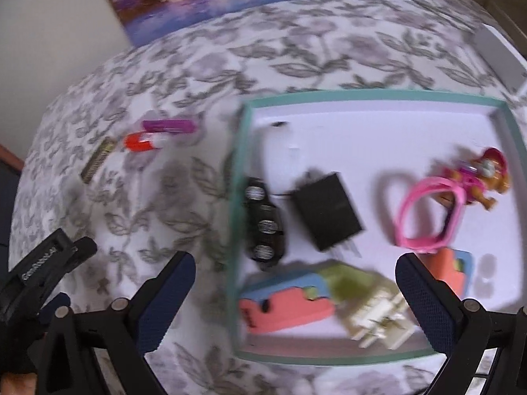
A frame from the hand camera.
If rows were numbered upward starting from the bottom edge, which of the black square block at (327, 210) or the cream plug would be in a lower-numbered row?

the cream plug

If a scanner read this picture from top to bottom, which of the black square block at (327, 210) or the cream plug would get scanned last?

the cream plug

